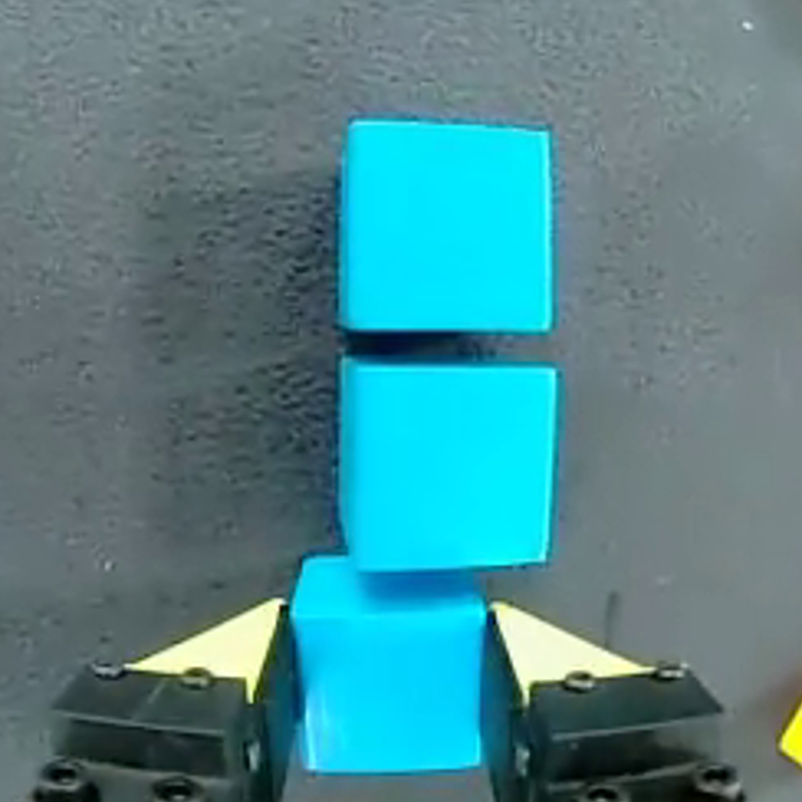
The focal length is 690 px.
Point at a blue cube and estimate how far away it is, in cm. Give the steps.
Position in the image: (445, 442)
Opposite edges: (339, 464), (552, 471)
Apparent size = √((552 - 339)² + (471 - 464)²) = 213 px
True size ≈ 3.1 cm
Distance from the camera = focal length · true size / apparent size = 690 · 3.1 / 213 = 10.0 cm
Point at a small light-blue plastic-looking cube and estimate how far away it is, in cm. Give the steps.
Position in the image: (445, 202)
Opposite edges: (343, 225), (550, 225)
Apparent size = 550 - 343 = 207 px
True size ≈ 3.0 cm
Distance from the camera = focal length · true size / apparent size = 690 · 3.0 / 207 = 10.0 cm
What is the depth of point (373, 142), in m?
0.095
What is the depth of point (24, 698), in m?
0.118
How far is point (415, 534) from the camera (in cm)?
9.8
